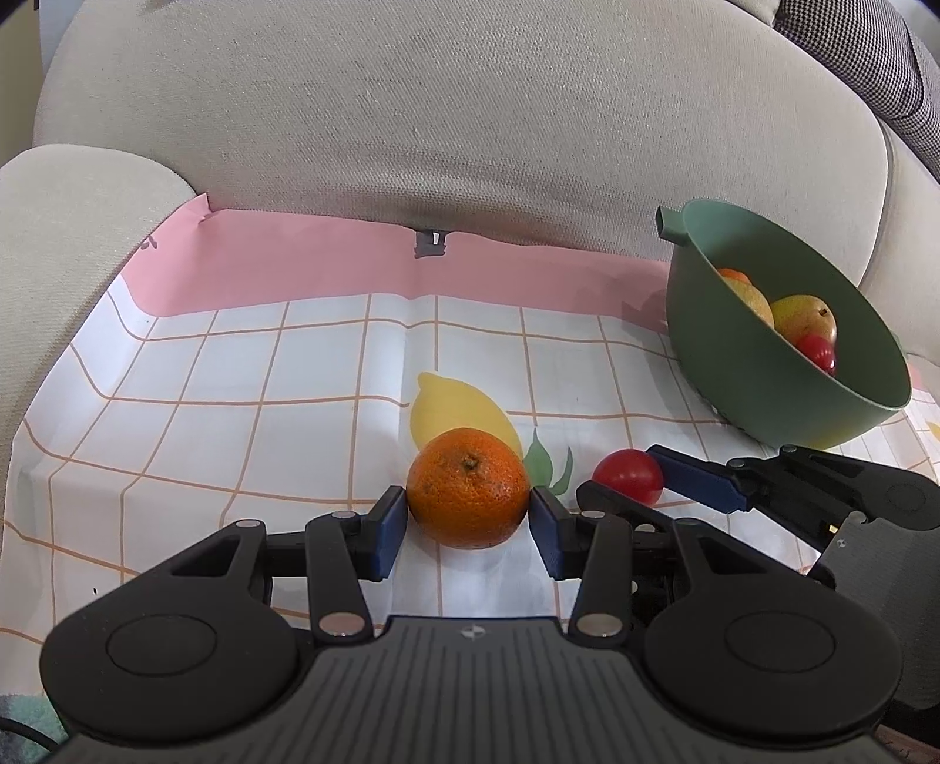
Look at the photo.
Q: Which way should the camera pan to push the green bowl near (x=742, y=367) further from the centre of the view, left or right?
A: Left
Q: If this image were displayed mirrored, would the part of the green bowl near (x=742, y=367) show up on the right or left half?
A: Left
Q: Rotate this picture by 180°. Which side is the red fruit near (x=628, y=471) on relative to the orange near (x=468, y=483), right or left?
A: Left
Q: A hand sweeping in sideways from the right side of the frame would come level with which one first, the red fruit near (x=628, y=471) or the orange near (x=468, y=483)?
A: The red fruit
